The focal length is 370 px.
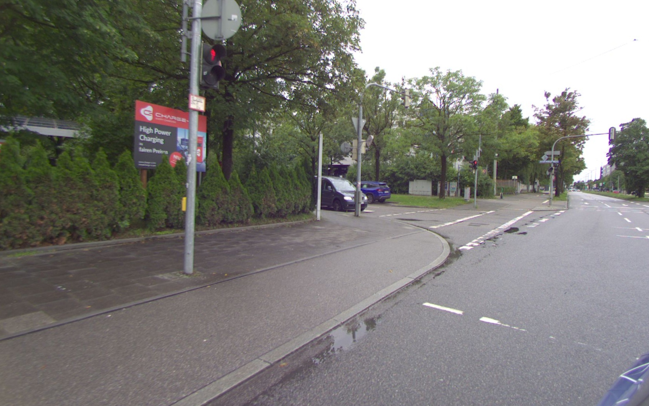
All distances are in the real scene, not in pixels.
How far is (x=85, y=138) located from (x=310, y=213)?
6.72m

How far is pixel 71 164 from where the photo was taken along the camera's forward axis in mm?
6132

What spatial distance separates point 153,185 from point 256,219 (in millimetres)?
3007

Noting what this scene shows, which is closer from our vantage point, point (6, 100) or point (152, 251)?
point (152, 251)

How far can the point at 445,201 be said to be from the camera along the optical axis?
28.0m

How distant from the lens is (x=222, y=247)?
700 centimetres

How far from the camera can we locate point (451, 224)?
13.7 meters

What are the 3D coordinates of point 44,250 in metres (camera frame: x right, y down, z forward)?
(-4.28, 0.69, 5.83)

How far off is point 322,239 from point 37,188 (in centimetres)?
523

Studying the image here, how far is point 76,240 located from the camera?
20.8 feet

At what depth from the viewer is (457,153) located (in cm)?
2860

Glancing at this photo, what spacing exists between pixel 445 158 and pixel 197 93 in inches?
1069

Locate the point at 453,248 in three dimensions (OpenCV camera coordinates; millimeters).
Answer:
(3021, 1010, 8694)

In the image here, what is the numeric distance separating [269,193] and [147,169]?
121 inches

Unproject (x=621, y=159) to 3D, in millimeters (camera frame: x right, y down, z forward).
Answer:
(42103, -5883, 51624)

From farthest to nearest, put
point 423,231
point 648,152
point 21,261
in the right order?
point 648,152, point 423,231, point 21,261

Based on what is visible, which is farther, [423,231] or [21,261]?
[423,231]

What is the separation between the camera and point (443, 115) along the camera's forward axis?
2788 cm

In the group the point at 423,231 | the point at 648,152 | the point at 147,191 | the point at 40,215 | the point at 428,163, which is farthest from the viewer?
the point at 648,152

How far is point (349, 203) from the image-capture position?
19.2 metres

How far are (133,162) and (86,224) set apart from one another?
1.33 meters

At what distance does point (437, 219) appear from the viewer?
15.7 metres

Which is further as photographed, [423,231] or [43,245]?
[423,231]
